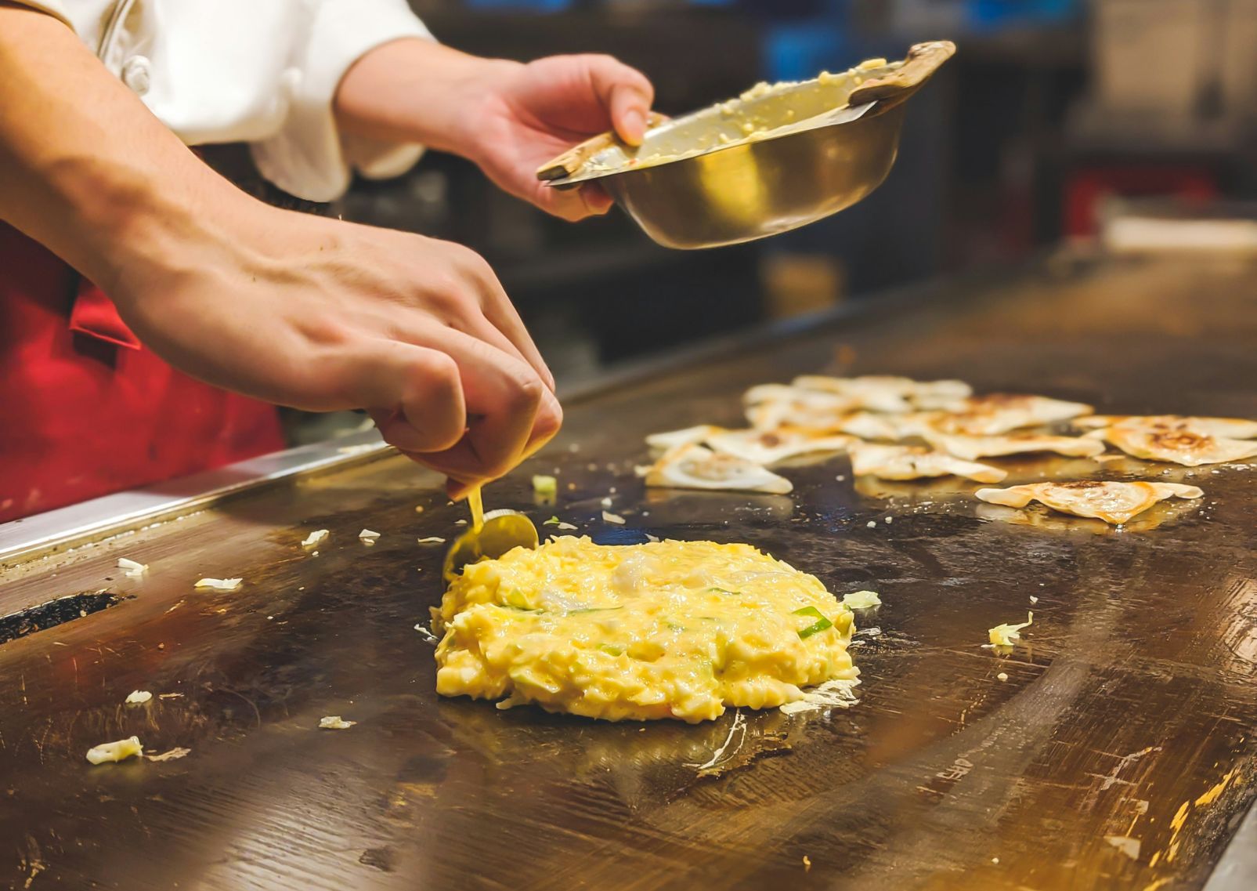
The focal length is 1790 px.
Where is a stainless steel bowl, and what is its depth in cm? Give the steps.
Location: (757, 156)
Edge pixels: (557, 186), (953, 51)
Span in the image = sqrt((953 - 557)^2 + (186 - 51)^2) = 418 px
True span: about 17.9 cm
Distance from the camera = focal length * true span / span in the image = 1790 * 17.9 / 418 = 76.7 cm
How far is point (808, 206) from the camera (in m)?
0.766
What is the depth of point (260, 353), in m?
0.595
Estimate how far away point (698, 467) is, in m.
0.842
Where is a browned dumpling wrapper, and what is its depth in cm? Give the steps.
Location: (1092, 498)
Edge pixels: (977, 494), (1203, 492)
Span in the image = sqrt((1203 - 977)^2 + (494 - 492)^2) = 226 px
True span: about 9.8 cm
Distance from the camera = focal length * true span / span in the image = 1790 * 9.8 / 226 = 77.6 cm
